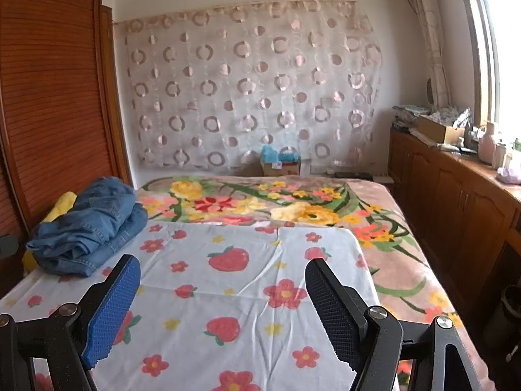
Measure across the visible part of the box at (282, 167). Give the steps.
Actual size ≈ 30.1 cm
Endpoints: (262, 169), (300, 167)
Apparent size = √((300 − 262)² + (169 − 167)²) = 38 px
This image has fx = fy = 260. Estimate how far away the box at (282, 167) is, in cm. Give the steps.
Distance from the camera = focal length × actual size / apparent size = 260 × 30.1 / 38 = 205.9 cm
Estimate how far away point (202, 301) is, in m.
0.379
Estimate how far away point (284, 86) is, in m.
1.928
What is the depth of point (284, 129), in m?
2.072
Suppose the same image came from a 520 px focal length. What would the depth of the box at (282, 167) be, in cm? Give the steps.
Distance from the camera = focal length × actual size / apparent size = 520 × 30.1 / 38 = 411.9 cm
